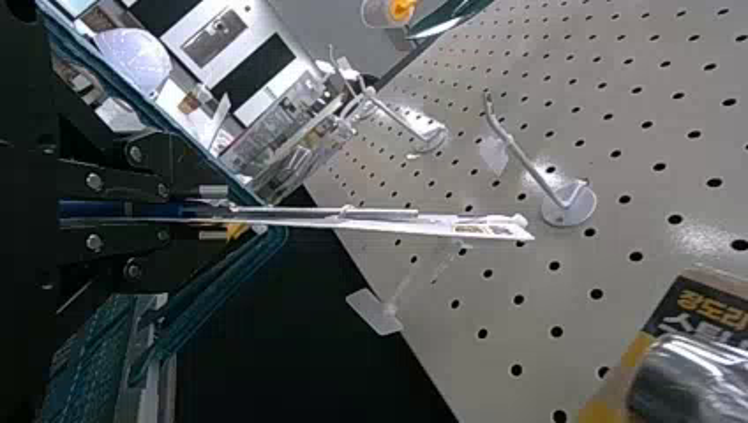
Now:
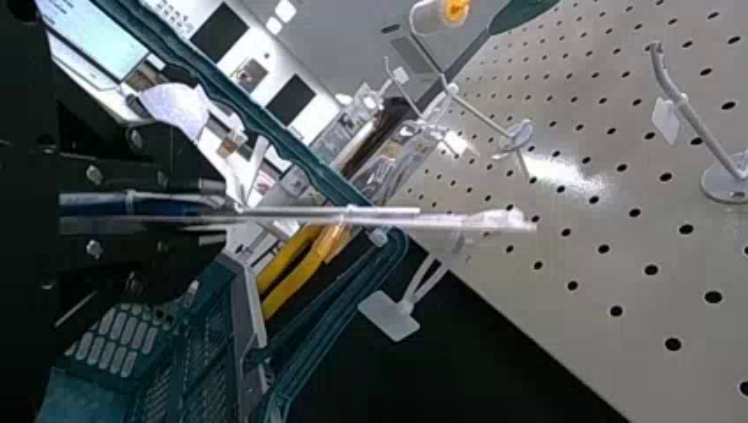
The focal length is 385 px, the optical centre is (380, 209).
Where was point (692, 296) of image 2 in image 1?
[506, 298]
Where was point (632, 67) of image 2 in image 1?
[530, 93]
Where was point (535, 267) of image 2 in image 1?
[411, 260]
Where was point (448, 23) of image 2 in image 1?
[392, 21]
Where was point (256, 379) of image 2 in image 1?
[145, 336]
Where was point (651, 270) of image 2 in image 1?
[488, 274]
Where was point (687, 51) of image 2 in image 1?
[571, 88]
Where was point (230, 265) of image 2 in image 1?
hidden
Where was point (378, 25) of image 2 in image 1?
out of view
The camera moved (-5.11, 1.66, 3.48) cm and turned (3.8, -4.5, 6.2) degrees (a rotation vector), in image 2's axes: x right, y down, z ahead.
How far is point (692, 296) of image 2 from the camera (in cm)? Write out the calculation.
In image 1: (506, 298)
Lens distortion: small
Without the rotation = (506, 298) rotated by (-3.8, 4.5, -6.2) degrees = (554, 312)
Parallax in x = 554 - 692 = -138 px
Pixels from centre = 554 - 380 = 174 px
Depth = (focal length * move right - pixels from centre * move ahead) / parallax = (385 * (-5.11) - 174 * 3.48) / (-138) = (-1967.35 - 605.52) / (-138) = -2572.87 / (-138) = 18.6 cm
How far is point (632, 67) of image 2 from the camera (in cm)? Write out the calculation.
In image 1: (530, 93)
Lens distortion: small
Without the rotation = (530, 93) rotated by (-3.8, 4.5, -6.2) degrees = (550, 100)
Parallax in x = 550 - 632 = -82 px
Pixels from centre = 550 - 380 = 170 px
Depth = (focal length * move right - pixels from centre * move ahead) / parallax = (385 * (-5.11) - 170 * 3.48) / (-82) = (-1967.35 - 591.6) / (-82) = -2558.95 / (-82) = 31.2 cm
